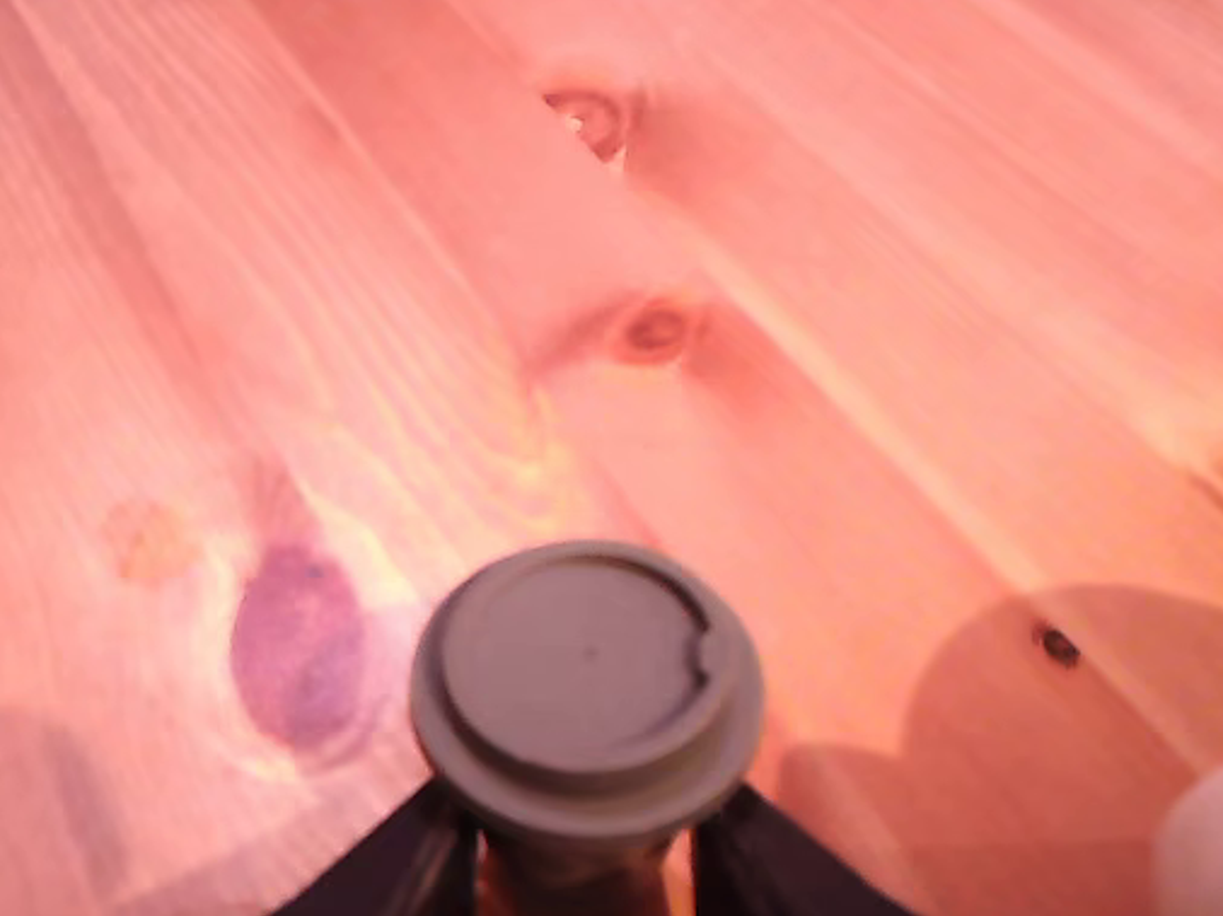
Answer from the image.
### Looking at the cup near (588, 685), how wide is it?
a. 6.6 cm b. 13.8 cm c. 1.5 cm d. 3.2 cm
d

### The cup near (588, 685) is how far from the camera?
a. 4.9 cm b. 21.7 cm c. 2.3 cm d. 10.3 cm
d

